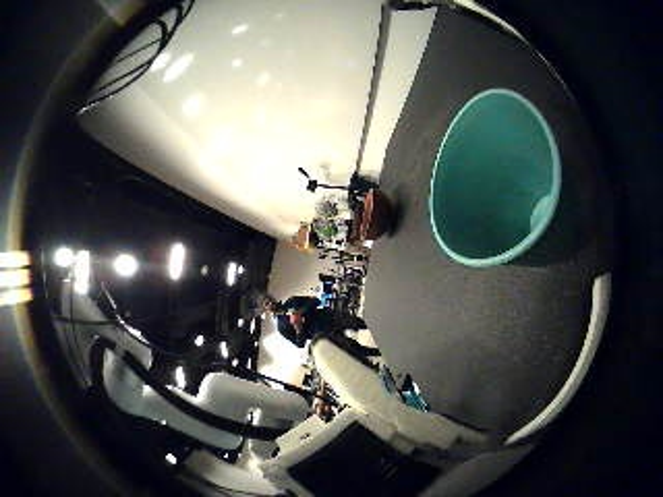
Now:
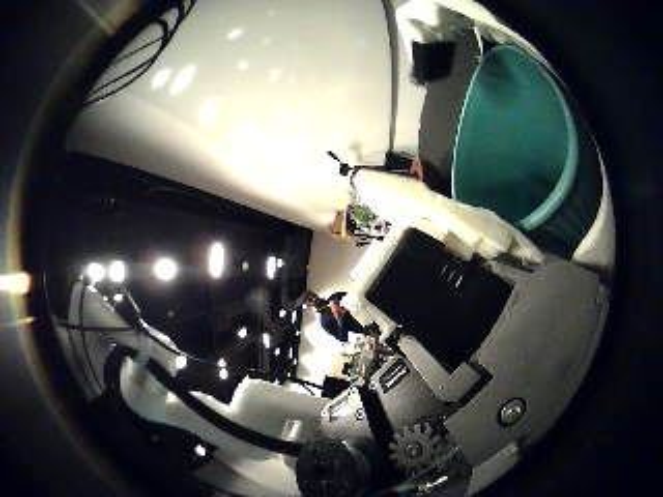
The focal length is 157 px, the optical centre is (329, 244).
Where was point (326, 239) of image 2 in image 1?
[289, 249]
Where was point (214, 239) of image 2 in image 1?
[177, 238]
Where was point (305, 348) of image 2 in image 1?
[263, 360]
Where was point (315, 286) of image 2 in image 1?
[276, 296]
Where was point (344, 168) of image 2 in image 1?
[312, 185]
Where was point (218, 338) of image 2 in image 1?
[174, 345]
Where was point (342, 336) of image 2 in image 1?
[301, 342]
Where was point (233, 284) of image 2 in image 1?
[192, 287]
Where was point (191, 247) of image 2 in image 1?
[154, 244]
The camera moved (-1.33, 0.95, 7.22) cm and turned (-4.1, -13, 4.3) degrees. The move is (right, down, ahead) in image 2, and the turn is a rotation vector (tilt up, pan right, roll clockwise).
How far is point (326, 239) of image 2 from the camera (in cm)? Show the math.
Same point in image 1: (289, 249)
Lens distortion: small
Without the rotation = (289, 249) rotated by (4.1, 13, -4.3) degrees = (325, 239)
Parallax in x = 325 - 326 = -1 px, too small to triangulate
Estimated depth: about 706.3 cm
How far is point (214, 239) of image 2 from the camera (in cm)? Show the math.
Same point in image 1: (177, 238)
Lens distortion: too large to triangulate
Estimated depth: about 285.9 cm
